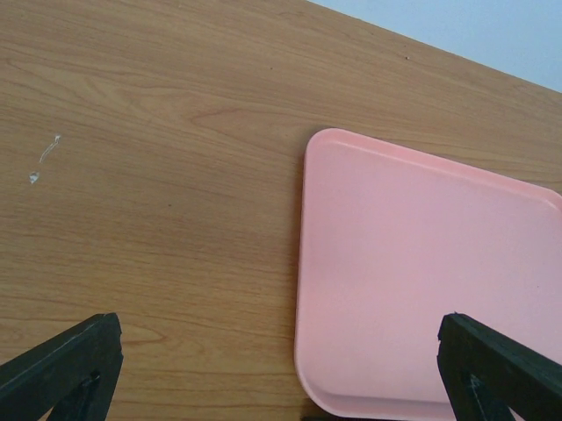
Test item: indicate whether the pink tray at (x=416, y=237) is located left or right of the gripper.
right
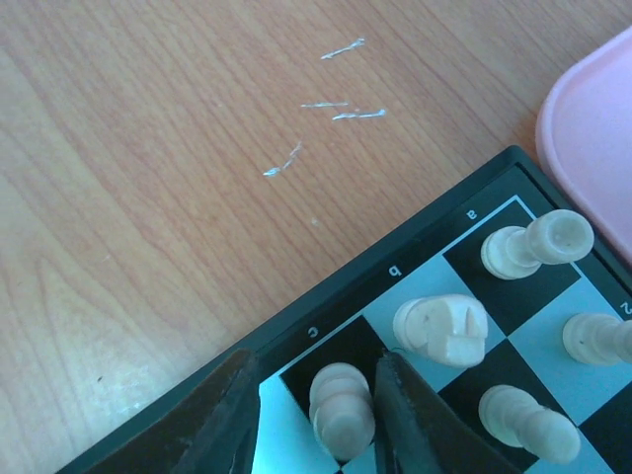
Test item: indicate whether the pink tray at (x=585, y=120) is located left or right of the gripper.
right
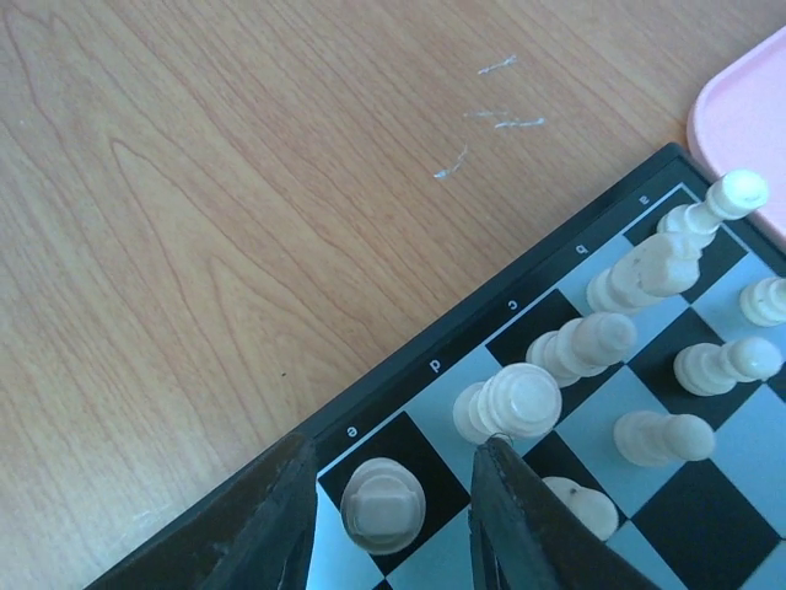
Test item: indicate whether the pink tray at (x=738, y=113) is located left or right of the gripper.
right
